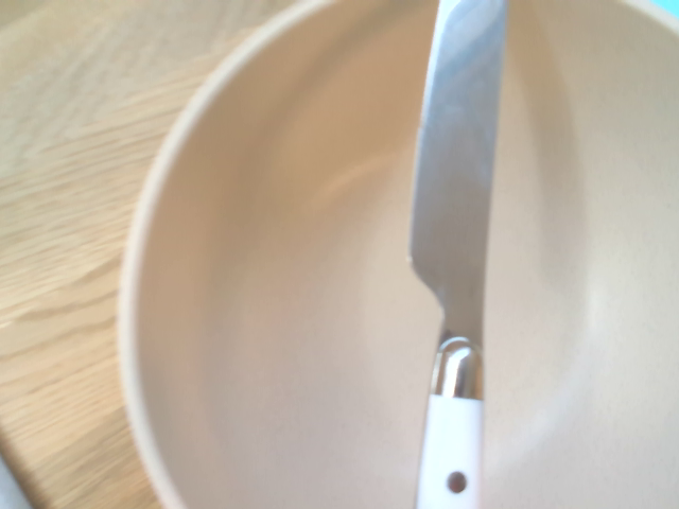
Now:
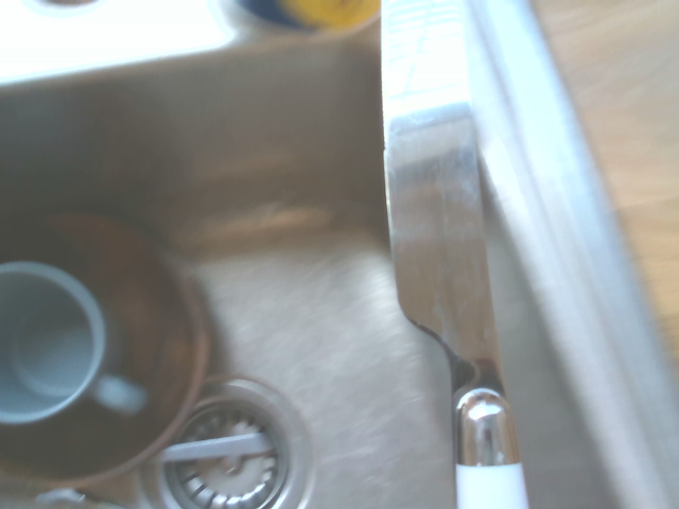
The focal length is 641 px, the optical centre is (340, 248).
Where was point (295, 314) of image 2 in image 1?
out of view
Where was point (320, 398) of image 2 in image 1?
out of view
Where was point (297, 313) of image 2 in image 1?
out of view
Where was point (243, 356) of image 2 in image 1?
out of view
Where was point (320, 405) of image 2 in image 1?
out of view
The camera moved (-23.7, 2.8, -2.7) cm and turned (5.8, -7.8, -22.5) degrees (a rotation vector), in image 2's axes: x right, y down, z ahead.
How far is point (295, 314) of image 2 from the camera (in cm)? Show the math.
Match in image 1: out of view, so can't triangulate
Depth ~ 48.1 cm
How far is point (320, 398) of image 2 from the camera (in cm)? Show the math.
Match in image 1: out of view, so can't triangulate
Depth ~ 46.9 cm
